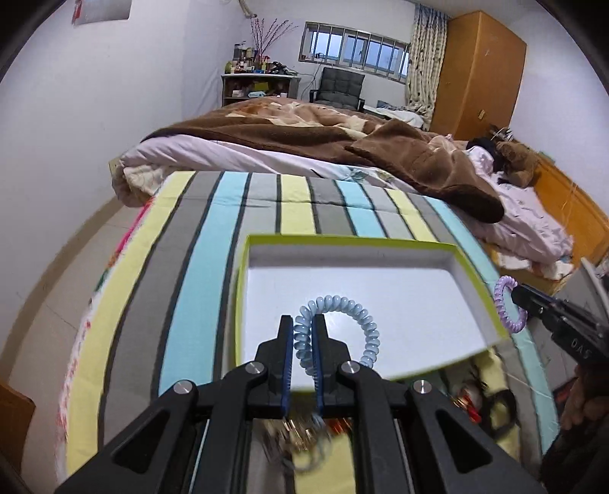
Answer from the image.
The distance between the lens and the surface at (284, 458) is 5 inches.
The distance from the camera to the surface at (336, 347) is 4 inches.
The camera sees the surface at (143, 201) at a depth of 20 inches.
